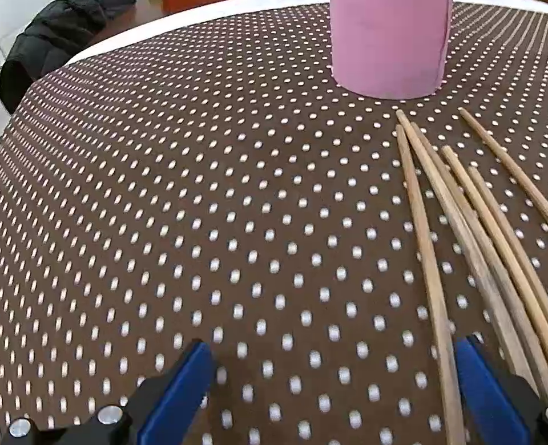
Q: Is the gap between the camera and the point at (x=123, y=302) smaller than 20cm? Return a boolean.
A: True
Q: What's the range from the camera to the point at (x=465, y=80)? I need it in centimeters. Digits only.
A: 21.9
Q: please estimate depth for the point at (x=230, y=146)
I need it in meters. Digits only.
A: 0.199
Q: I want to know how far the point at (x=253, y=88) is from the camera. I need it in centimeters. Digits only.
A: 24.0
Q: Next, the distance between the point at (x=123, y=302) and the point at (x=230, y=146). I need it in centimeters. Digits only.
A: 10.4
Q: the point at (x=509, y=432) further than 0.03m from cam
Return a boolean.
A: True
